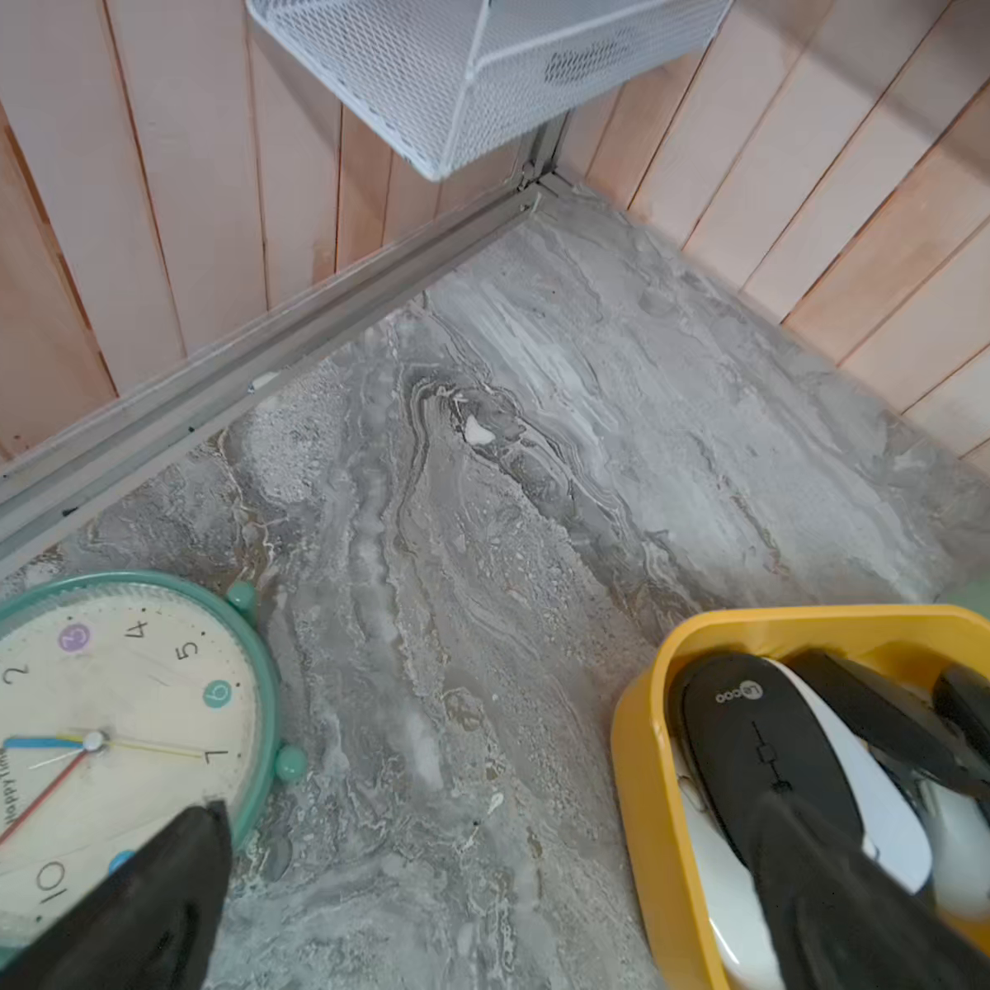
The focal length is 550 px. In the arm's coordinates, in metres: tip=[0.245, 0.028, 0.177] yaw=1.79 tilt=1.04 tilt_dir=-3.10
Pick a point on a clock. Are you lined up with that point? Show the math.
Clock: at (55, 754)
Going straight down, the gripper lands at: (379, 849)
Offset right in the picture: about -0.118 m
Offset up in the picture: about 0.025 m
Picture right, in the arm's axes = (cos(yaw), sin(yaw)) = (cos(1.79), sin(1.79)) = (-0.217, 0.976)
Picture up, in the arm's axes = (-sin(yaw), cos(yaw)) = (-0.976, -0.217)
Move = offset right * picture right + offset up * picture up = -0.118 * (-0.217, 0.976) + 0.025 * (-0.976, -0.217) = (0.001, -0.121) m
Target = tip + move = (0.245, 0.028) + (0.001, -0.121) = (0.246, -0.093) m
Length of the move = sqrt(0.001^2 + (-0.121)^2) = 0.121 m
Lined up (within 0.02 m)? 0.121 >= 0.02, so no
